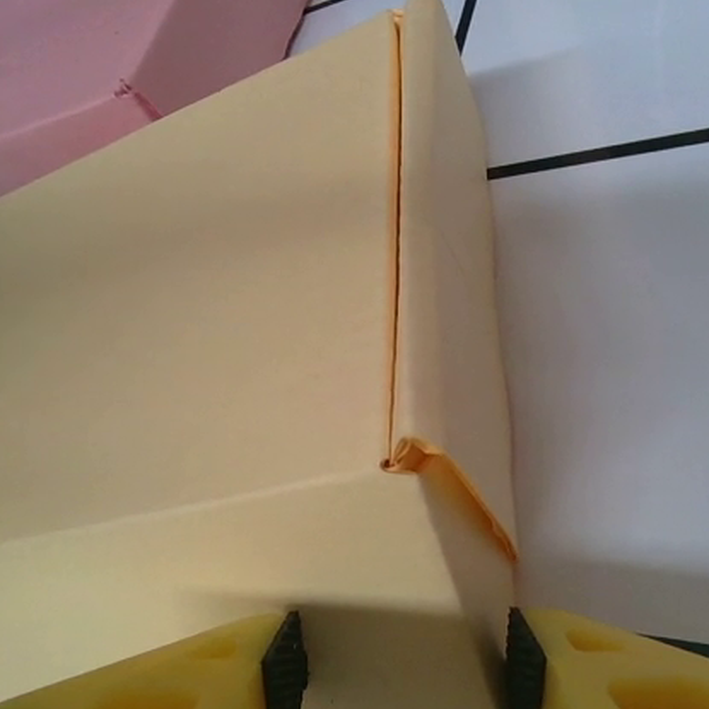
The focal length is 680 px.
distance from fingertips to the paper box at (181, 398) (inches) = 2
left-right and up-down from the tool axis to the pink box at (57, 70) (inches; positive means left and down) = [4, -3]
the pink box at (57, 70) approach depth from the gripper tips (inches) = 6
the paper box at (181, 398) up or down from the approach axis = up
